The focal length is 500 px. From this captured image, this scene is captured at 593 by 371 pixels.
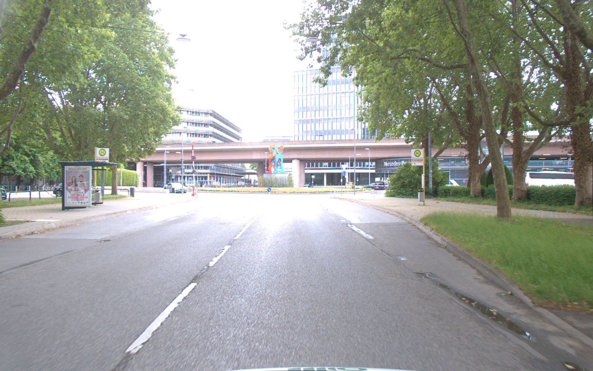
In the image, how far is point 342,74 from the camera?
80.8 ft

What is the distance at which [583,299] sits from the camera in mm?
6313

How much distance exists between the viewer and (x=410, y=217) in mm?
21481

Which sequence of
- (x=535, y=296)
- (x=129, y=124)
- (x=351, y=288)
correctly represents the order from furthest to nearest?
(x=129, y=124) > (x=351, y=288) > (x=535, y=296)

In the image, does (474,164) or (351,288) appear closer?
(351,288)

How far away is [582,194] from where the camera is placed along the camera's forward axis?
2453cm

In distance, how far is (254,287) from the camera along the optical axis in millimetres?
7497

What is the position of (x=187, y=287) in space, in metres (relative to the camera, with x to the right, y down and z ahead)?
(-1.66, 1.47, 7.28)

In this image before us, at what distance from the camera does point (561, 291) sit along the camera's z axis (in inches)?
261

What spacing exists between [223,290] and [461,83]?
132 feet

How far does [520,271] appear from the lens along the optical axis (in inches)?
307

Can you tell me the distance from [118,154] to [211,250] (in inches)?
1763

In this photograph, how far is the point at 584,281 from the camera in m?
7.12

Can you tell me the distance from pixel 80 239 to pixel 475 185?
3101 centimetres

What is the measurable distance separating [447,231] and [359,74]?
38.1 feet

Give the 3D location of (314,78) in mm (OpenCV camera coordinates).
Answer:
(579, -4240, 21363)

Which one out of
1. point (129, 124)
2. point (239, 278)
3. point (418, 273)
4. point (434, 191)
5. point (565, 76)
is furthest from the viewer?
point (434, 191)

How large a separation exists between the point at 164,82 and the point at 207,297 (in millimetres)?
40970

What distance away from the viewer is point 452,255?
1107 centimetres

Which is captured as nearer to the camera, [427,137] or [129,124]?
[129,124]

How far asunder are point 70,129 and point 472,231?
137 feet

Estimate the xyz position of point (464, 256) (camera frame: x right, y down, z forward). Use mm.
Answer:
(3489, 1495, 10640)

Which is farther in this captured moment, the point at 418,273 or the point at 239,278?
the point at 418,273
